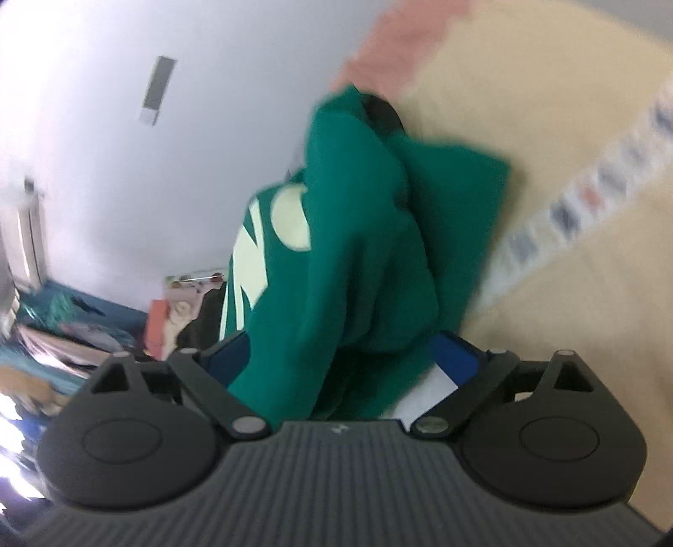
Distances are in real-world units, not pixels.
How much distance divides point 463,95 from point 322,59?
1.14 metres

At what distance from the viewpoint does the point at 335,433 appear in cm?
5.7

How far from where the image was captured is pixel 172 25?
2.798 ft

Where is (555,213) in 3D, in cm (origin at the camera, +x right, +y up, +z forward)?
(11.0, 2.5, 13.3)

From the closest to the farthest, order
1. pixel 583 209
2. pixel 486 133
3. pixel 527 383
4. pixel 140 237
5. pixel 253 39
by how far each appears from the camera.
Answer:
pixel 527 383, pixel 583 209, pixel 486 133, pixel 253 39, pixel 140 237

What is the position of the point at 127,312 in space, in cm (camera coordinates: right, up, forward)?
(-157.0, -36.7, 189.9)

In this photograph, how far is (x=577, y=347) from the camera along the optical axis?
0.348ft

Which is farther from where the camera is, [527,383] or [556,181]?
[556,181]

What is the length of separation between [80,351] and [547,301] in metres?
1.85

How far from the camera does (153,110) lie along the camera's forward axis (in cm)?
109.1

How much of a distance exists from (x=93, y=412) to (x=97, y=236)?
79.41 inches

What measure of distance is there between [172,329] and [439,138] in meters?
1.89

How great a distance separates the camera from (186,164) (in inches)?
51.89

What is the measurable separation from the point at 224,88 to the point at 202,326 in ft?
3.43

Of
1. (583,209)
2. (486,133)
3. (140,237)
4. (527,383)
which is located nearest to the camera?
(527,383)

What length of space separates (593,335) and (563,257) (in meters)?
0.04

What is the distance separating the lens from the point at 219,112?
1.18m

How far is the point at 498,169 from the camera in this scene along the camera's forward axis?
15.3 cm

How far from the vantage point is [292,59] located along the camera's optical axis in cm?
108.1

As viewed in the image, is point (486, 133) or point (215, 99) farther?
point (215, 99)

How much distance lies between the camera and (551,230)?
0.438ft

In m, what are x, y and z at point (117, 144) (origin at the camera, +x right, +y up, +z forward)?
(-1.069, 0.567, 1.146)

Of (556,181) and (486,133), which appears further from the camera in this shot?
(486,133)
